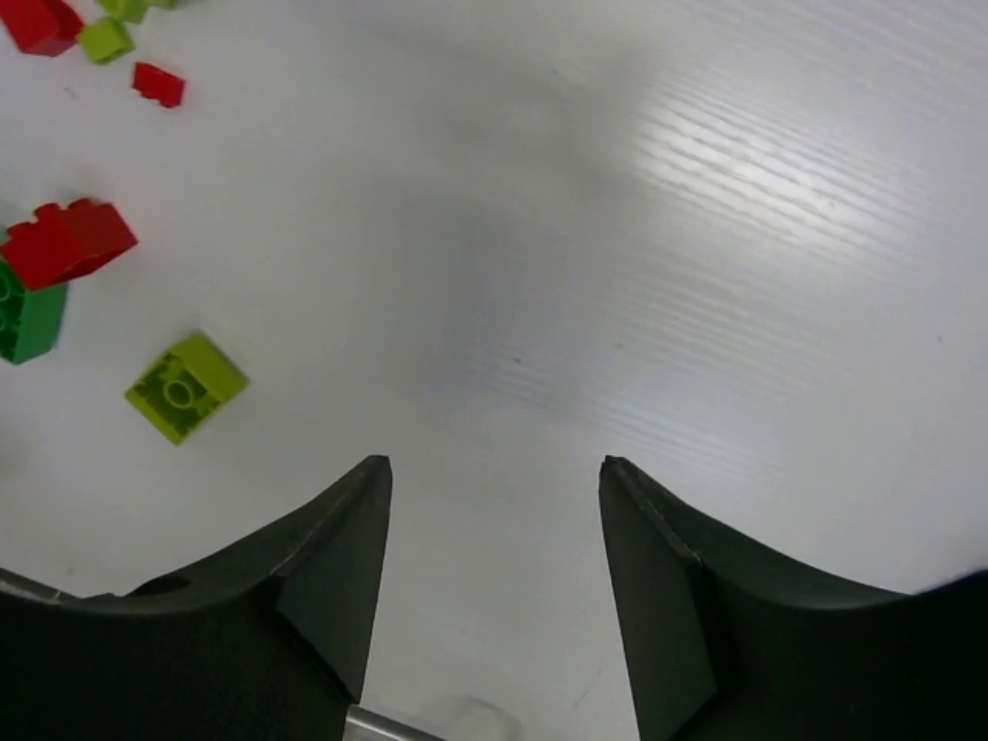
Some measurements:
With col = 1 - int(2 * x / width), which index would the stepped red brick located at (70, 243) get, column 0 or column 1?
column 1
Which way should the stepped red brick located at (70, 243) slide to get farther from the centre of the photo, left or right?
left
Would pushing the lime brick located at (187, 386) toward the gripper mean moving it rightward in the camera's view?
yes
